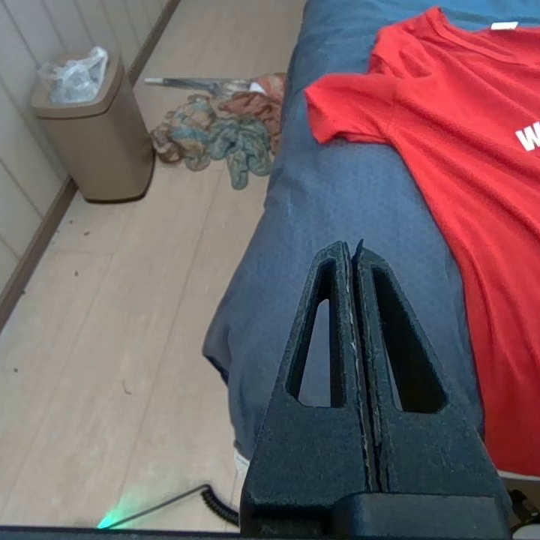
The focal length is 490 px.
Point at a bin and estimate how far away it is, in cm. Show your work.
Position in the image: (95, 134)
Edge pixels: (58, 155), (141, 117)
Span in the image = √((141 − 58)² + (155 − 117)²) = 91 px
Actual span ≈ 22.8 cm
Depth = focal length × actual span ÷ span in the image = 490 × 22.8 ÷ 91 = 122.8 cm
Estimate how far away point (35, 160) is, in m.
1.190
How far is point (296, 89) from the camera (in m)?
0.613
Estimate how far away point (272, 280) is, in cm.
44.5
